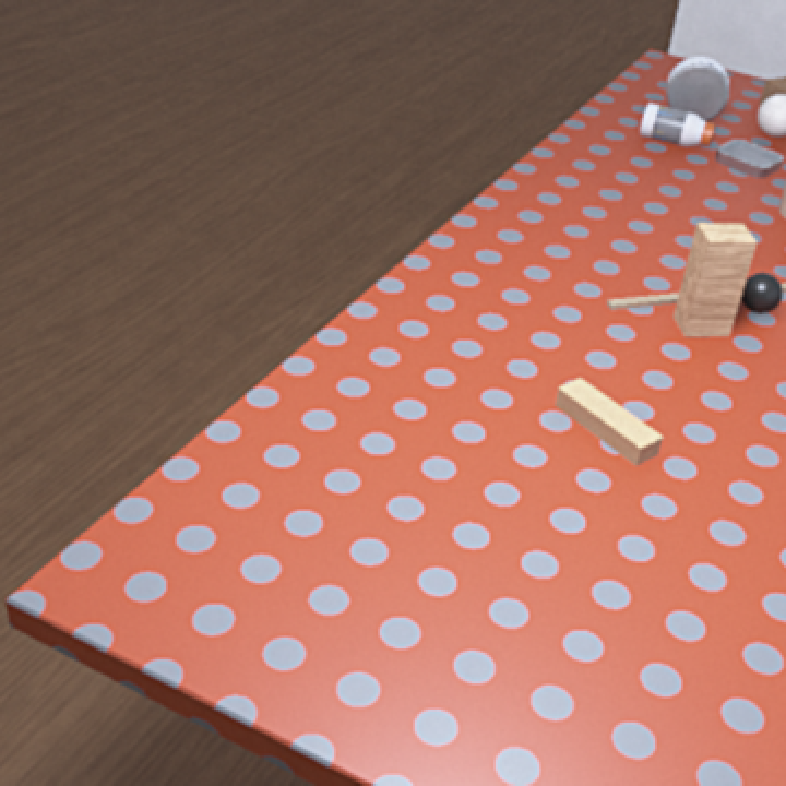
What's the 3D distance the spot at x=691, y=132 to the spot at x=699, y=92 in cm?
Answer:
10
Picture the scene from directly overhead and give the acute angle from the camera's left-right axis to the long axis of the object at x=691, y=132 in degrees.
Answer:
23
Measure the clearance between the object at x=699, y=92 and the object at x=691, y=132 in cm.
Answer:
5
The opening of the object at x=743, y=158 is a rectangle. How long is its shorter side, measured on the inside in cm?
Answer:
5
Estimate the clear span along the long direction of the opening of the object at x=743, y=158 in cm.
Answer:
7
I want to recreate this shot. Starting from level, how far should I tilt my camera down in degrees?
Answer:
36
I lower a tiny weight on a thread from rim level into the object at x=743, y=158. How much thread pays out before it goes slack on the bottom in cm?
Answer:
1
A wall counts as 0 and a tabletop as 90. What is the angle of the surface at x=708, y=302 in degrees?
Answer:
0
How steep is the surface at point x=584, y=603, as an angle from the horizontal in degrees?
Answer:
0
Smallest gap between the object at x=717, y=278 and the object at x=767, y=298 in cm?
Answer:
3
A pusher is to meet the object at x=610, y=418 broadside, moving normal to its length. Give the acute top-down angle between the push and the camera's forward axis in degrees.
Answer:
53
